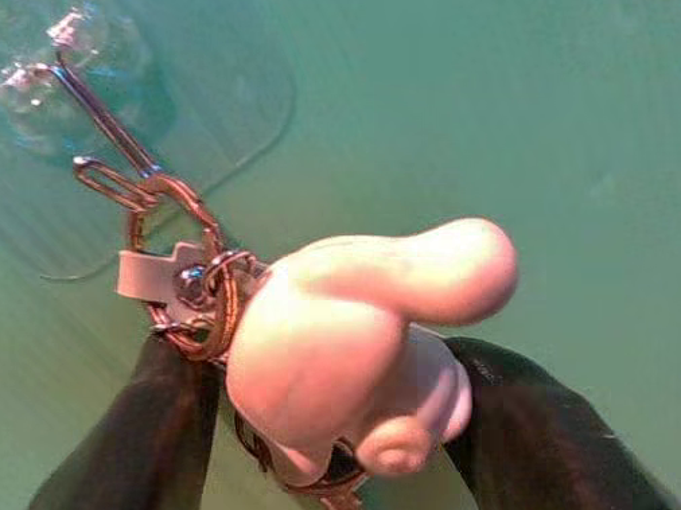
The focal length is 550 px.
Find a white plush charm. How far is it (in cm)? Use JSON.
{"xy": [331, 361], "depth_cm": 7.3}
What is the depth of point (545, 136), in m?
0.099
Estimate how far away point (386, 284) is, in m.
0.072
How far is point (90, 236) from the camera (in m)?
0.091
